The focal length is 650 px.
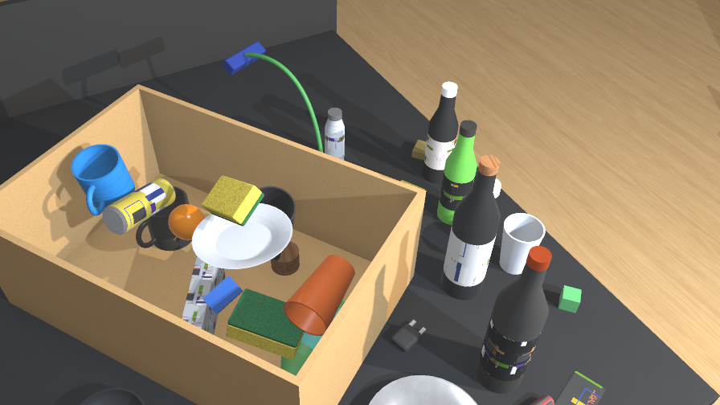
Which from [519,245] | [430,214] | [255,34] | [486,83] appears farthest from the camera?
[486,83]

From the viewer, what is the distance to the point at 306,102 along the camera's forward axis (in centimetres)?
121.7

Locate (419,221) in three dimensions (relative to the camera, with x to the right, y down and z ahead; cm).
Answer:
(9.9, 3.2, 108.6)

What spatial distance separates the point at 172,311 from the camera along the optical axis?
3.708 ft

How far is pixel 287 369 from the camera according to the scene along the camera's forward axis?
100.0cm

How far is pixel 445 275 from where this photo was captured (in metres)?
1.162

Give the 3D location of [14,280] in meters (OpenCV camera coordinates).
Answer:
(-0.560, 0.127, 1.049)

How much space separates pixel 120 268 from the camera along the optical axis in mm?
1193

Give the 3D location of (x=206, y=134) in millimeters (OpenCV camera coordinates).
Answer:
(-288, -128, 1217)

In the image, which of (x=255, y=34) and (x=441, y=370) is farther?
(x=255, y=34)

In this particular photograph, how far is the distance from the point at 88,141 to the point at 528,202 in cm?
161.1

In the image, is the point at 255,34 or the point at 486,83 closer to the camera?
the point at 255,34

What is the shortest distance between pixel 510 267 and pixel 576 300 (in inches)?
5.16

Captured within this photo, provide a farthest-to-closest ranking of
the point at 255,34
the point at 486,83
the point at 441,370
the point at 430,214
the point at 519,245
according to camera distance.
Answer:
the point at 486,83 → the point at 255,34 → the point at 430,214 → the point at 519,245 → the point at 441,370

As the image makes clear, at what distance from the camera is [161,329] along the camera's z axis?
0.889 m

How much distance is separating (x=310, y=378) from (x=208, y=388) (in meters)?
0.201

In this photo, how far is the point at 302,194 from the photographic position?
1196 mm

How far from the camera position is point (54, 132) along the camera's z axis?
146.9 centimetres

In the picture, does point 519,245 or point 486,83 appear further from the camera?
point 486,83

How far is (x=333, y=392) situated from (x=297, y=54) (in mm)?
1035

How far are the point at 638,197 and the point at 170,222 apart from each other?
6.029 feet

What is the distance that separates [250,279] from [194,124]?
0.310m

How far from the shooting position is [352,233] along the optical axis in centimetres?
119.9
